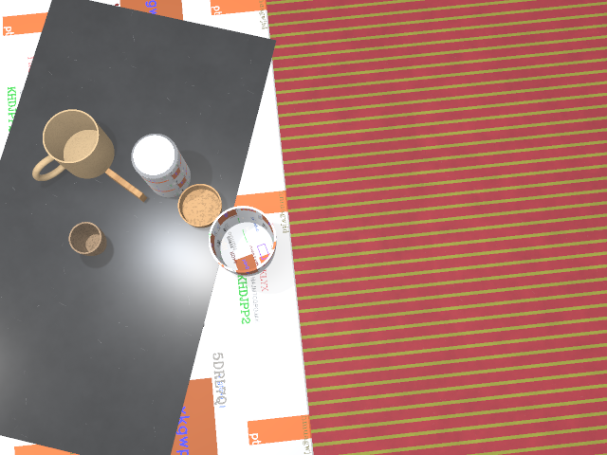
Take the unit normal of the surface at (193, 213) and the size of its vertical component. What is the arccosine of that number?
0°.

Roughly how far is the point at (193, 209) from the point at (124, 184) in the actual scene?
4 inches.

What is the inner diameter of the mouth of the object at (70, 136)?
3 inches.

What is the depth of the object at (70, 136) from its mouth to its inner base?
3 inches.

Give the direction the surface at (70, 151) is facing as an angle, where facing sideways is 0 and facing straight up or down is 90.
90°.

